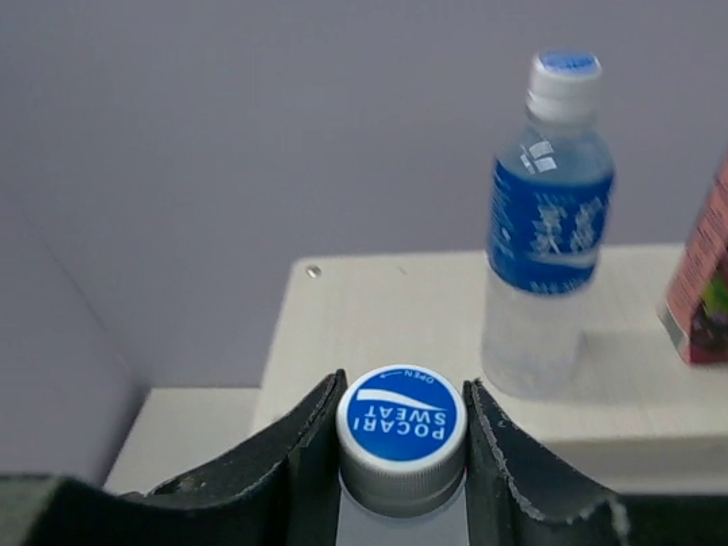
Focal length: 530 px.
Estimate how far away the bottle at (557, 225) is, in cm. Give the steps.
True size ~ 5.7 cm
Edges: (492, 217), (602, 231)
Apparent size = sqrt((602 - 492)**2 + (231 - 217)**2) = 111 px
Depth = focal length * true size / apparent size = 530 * 5.7 / 111 = 27.2 cm
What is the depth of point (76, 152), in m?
0.553
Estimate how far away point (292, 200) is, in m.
0.590
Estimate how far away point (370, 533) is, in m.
0.127
